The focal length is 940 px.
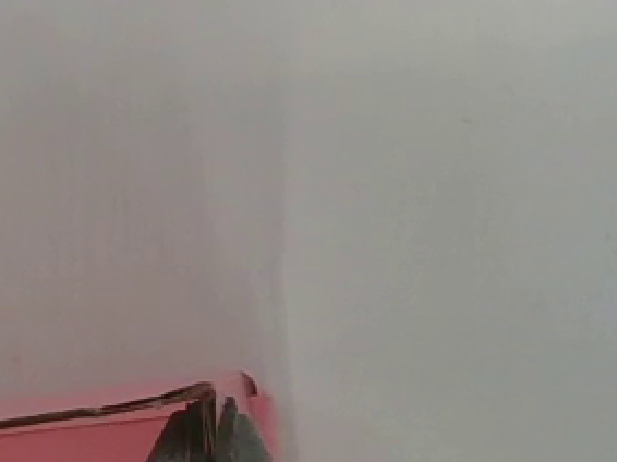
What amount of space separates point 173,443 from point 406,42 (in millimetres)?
161

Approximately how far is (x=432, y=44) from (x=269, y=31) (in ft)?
0.142

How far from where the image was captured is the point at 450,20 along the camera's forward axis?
25.8 cm

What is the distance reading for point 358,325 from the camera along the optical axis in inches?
9.59

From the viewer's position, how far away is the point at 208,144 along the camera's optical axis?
253 mm

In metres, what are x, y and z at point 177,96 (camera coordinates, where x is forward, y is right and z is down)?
(0.255, -0.036, -0.036)

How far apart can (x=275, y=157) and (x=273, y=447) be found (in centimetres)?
7.6

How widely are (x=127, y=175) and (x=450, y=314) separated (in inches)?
3.63

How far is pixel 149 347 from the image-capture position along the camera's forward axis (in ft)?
0.796

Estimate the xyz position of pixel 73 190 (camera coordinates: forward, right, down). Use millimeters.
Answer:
(251, -64, -11)

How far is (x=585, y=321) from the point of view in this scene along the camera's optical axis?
9.58 inches

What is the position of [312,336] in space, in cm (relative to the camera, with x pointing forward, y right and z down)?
(24.3, 0.1, 2.8)

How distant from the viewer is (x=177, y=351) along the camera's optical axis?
24.2cm

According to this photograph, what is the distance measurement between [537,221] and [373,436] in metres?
0.069

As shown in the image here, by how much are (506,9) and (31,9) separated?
0.128 metres

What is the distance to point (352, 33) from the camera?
258 millimetres

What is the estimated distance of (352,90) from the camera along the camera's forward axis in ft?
0.837

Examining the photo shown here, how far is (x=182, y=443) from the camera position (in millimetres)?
123
